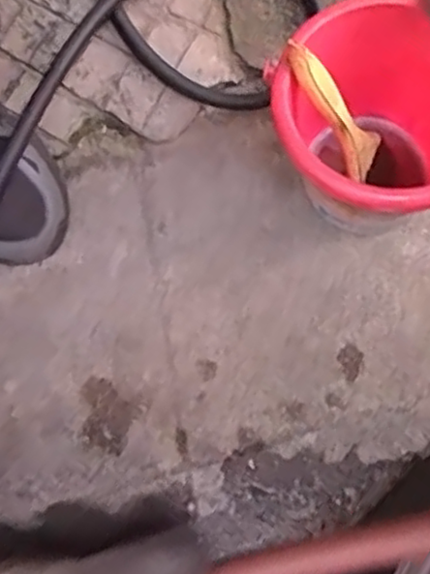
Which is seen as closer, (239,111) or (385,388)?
(385,388)

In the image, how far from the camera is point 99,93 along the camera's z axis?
0.56 meters

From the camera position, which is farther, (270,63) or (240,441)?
(270,63)

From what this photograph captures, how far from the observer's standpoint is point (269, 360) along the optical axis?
517 millimetres

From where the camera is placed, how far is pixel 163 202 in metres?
0.56

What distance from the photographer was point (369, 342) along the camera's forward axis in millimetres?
514

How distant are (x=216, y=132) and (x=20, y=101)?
0.534 feet

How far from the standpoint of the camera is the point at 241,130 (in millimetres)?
566

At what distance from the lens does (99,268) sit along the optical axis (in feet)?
1.80

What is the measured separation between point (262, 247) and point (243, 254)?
0.053 ft

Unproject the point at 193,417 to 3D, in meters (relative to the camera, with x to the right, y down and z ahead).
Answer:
(-0.015, 0.095, 0.510)

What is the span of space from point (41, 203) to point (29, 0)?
0.586 ft

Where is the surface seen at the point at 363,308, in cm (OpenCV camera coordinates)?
(11.3, 1.6, 52.1)

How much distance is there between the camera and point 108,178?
0.56 meters

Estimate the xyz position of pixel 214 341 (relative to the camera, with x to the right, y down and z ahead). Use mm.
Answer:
(0, 41, 525)

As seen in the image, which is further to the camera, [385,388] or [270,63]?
[270,63]

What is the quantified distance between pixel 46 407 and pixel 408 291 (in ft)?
0.93

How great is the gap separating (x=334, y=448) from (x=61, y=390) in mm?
204

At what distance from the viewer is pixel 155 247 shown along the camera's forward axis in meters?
0.55

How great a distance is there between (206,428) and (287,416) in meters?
0.06

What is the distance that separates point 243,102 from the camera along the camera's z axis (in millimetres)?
555
